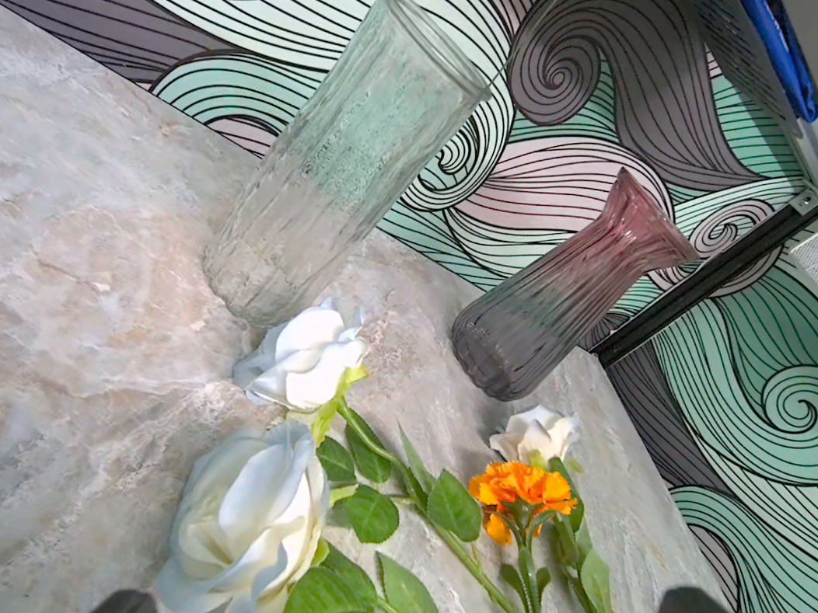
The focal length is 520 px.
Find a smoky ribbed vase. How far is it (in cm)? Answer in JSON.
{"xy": [403, 87], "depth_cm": 26.9}
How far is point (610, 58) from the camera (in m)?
0.542
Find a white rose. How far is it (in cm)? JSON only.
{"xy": [247, 527], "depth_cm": 20.5}
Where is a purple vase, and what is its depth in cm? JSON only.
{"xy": [517, 330], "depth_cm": 49.3}
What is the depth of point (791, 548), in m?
0.656
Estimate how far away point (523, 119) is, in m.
0.572
